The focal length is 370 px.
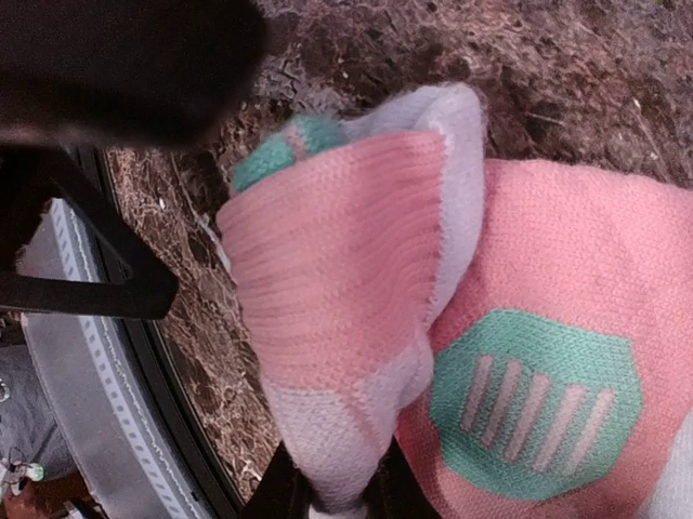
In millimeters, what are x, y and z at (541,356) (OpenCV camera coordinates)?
(40, 19, 63)

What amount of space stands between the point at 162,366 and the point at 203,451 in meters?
0.051

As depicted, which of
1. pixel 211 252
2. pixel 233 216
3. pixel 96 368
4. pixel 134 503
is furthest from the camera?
pixel 134 503

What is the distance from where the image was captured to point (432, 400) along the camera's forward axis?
78mm

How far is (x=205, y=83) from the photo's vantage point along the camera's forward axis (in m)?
0.024

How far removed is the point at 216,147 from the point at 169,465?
19.7 centimetres

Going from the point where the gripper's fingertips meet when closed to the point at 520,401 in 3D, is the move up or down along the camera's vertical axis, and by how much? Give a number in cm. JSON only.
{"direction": "up", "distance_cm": 2.3}

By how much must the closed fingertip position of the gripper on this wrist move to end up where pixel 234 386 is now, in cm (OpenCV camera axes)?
(-4.3, 0.1, 5.0)

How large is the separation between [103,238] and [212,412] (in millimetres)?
99

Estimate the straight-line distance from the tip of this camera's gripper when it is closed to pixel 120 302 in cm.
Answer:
7.6

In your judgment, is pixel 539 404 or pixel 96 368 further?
pixel 96 368

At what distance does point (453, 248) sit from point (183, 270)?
0.121 meters

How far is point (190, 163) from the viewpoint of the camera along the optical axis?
13.5 centimetres

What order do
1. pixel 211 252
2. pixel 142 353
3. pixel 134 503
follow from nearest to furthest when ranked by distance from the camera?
pixel 211 252 < pixel 142 353 < pixel 134 503

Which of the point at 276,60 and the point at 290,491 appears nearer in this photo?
the point at 290,491

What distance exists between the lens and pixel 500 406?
68 millimetres

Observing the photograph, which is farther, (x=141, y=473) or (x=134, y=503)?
(x=134, y=503)

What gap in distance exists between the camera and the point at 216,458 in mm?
168

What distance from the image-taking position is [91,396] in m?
0.268

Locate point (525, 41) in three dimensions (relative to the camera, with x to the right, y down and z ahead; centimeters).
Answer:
(4.3, -5.0, 6.7)

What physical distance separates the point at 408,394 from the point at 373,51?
3.29 inches

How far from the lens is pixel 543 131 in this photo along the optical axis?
0.070 metres

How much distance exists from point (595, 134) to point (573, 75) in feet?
0.046

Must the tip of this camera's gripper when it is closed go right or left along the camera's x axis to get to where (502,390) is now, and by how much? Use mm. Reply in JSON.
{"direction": "right", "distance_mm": 34}

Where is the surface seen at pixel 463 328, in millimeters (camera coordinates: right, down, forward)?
(26, 14, 72)

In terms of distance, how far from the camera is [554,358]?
0.202ft

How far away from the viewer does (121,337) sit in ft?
0.661
